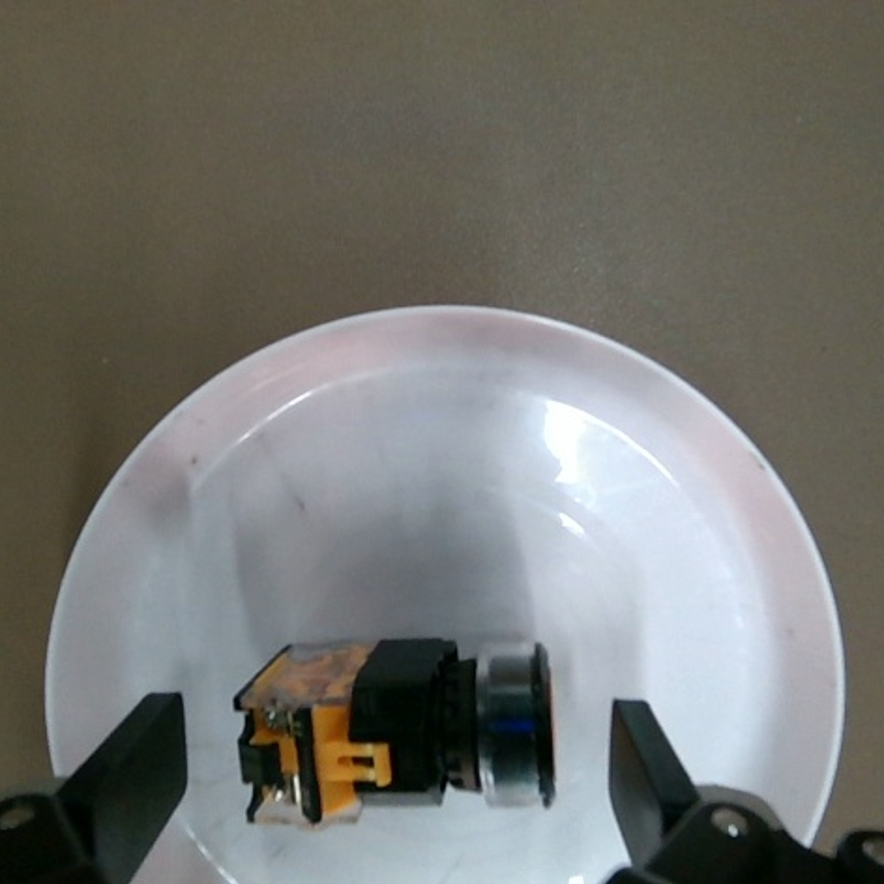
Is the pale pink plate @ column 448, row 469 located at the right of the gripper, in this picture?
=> yep
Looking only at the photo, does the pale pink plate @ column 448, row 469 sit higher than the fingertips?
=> Yep.
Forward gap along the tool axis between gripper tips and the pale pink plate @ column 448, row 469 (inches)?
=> Approximately 0.8 in.
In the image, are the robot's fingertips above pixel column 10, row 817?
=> Yep.
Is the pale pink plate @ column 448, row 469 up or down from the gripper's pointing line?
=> The gripper should go up.
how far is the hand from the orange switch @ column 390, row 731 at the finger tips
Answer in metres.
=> It's 0.016 m.
